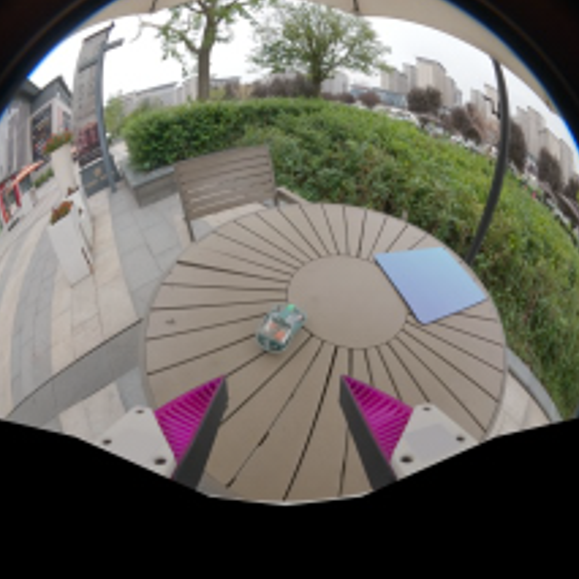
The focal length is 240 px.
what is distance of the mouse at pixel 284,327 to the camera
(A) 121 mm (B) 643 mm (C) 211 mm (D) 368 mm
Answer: (D) 368 mm
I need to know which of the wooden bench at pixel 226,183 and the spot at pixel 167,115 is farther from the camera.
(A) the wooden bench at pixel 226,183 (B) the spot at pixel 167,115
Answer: (B) the spot at pixel 167,115
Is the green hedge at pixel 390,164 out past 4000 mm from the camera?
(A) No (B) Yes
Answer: (A) No
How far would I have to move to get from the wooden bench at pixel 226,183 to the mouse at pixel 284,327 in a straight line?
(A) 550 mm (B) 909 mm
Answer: (B) 909 mm
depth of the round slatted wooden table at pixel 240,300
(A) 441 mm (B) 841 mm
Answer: (A) 441 mm
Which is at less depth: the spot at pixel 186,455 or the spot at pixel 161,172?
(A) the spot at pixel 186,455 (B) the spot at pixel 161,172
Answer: (A) the spot at pixel 186,455
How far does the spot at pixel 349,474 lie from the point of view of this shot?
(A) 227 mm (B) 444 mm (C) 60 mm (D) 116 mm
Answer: (A) 227 mm
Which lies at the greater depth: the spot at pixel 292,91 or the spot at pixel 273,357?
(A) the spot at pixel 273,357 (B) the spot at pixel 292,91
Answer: (B) the spot at pixel 292,91
